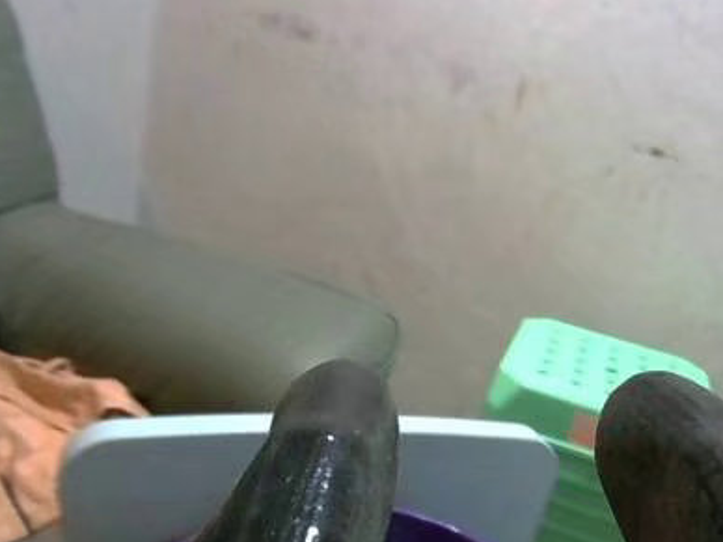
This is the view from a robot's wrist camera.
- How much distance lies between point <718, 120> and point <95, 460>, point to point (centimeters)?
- 87 centimeters
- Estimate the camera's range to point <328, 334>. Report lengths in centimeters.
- 90 centimeters
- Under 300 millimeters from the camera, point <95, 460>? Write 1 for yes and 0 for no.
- 0
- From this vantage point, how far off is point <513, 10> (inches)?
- 45 inches
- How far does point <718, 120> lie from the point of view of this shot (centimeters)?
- 99 centimeters
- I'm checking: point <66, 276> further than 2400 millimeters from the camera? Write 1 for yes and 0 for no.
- 0
